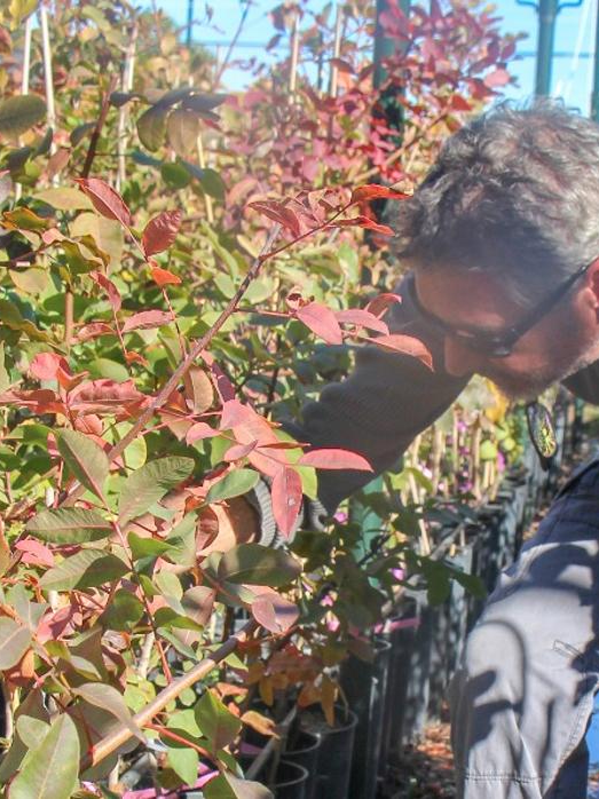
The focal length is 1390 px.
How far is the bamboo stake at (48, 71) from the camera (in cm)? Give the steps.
Endpoints: (43, 4), (53, 154)
Physical size: about 21.9 cm
Apparent size = sqrt((53 - 43)^2 + (154 - 4)^2) = 150 px
Depth = focal length * physical size / apparent size = 1390 * 21.9 / 150 = 202.9 cm
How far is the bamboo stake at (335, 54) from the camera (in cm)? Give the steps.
Endpoints: (338, 0), (332, 96)
Physical size: about 22.5 cm
Apparent size = sqrt((338 - 332)^2 + (96 - 0)^2) = 96 px
Depth = focal length * physical size / apparent size = 1390 * 22.5 / 96 = 325.8 cm
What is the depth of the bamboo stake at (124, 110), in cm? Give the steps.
Endpoints: (134, 20), (118, 193)
Physical size: about 30.5 cm
Apparent size = sqrt((134 - 118)^2 + (193 - 20)^2) = 174 px
Depth = focal length * physical size / apparent size = 1390 * 30.5 / 174 = 243.6 cm
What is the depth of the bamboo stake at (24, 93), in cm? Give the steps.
Endpoints: (34, 10), (16, 195)
Physical size: about 27.5 cm
Apparent size = sqrt((34 - 16)^2 + (195 - 10)^2) = 186 px
Depth = focal length * physical size / apparent size = 1390 * 27.5 / 186 = 205.5 cm
